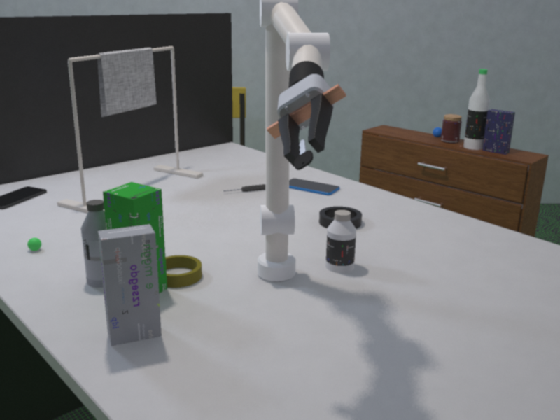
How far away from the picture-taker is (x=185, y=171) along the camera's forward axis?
5.784ft

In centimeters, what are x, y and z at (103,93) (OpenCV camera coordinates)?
(-43.3, -28.6, 148.2)

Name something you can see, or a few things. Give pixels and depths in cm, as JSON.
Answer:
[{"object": "bottle", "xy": [341, 243], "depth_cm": 115.5}]

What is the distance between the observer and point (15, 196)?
61.04 inches

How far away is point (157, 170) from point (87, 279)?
735 mm

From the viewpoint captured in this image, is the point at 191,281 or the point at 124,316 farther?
the point at 191,281

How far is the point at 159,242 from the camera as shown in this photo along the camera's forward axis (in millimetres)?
1059

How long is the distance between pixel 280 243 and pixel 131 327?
323 millimetres

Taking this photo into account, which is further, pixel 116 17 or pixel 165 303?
pixel 116 17

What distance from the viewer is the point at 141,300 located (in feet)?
3.022

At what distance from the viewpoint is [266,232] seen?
1109 mm

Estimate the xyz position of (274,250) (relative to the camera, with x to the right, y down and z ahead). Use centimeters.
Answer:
(-1.0, 7.5, 112.7)

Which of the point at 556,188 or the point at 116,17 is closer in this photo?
the point at 116,17

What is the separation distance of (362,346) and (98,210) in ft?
1.689

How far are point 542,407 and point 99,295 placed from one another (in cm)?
73.4

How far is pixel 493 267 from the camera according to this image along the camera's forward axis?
3.966 ft

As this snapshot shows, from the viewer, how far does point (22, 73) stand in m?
1.629

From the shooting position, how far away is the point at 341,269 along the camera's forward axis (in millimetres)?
1174
